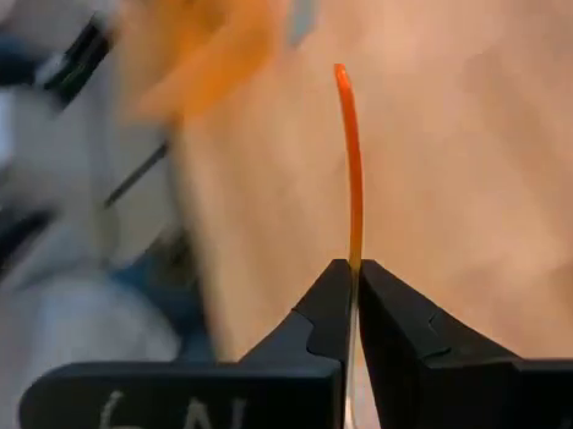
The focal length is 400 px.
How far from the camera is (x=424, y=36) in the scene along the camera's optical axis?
0.994ft

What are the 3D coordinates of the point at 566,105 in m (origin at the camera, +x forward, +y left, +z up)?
(0.232, -0.175, 0.068)

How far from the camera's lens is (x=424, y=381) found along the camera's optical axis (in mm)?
60

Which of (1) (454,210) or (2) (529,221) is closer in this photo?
(2) (529,221)

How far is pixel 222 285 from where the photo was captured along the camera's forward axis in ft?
1.37

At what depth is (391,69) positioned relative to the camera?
31.9cm

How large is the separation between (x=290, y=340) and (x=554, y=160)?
243 millimetres

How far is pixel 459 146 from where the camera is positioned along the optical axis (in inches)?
10.78

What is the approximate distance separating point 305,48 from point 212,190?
0.584 ft

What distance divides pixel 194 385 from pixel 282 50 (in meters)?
0.41

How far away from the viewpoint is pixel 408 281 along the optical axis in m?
0.29

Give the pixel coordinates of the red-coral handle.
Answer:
[355,259]

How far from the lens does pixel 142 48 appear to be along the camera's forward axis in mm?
568

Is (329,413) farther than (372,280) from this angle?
No

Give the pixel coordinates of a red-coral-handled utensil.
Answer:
(355,154)

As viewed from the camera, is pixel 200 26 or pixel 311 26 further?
pixel 200 26

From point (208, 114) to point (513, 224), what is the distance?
348mm

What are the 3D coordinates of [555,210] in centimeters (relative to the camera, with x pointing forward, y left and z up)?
(23.0, -16.5, 0.2)

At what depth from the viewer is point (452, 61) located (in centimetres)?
28.5
